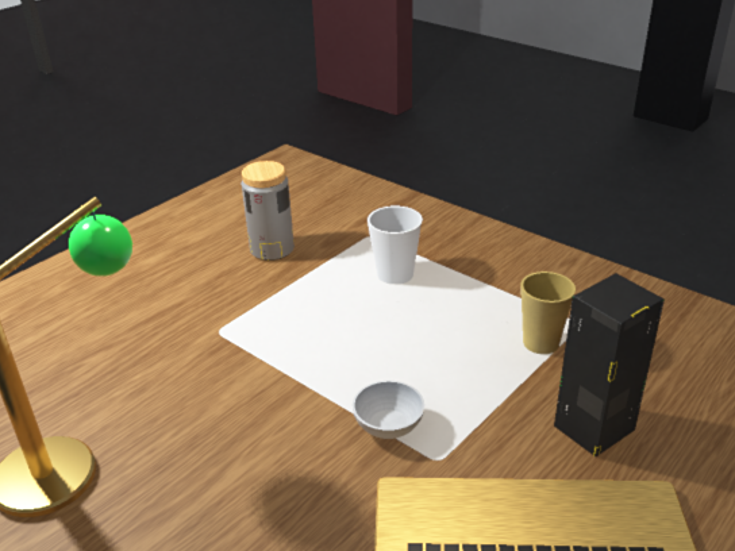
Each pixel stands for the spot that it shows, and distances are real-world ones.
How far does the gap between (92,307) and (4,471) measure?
346 mm

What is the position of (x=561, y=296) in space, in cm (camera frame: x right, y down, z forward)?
(26.5, 2.9, 110.9)

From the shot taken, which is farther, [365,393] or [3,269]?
[365,393]

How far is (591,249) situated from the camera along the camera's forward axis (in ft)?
8.43

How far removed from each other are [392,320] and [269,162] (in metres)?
0.33

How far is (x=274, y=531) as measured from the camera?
87.7 centimetres

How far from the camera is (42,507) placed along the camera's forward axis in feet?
2.94

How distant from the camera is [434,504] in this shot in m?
0.89

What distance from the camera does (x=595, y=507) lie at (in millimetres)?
879

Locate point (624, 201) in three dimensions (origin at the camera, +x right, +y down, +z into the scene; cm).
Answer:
(89.0, -25.4, 281.4)

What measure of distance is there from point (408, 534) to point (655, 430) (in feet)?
1.14

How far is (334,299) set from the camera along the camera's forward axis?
123.5 cm

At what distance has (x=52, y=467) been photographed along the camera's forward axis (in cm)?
93.8

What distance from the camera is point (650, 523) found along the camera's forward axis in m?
0.86

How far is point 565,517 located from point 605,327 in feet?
0.69
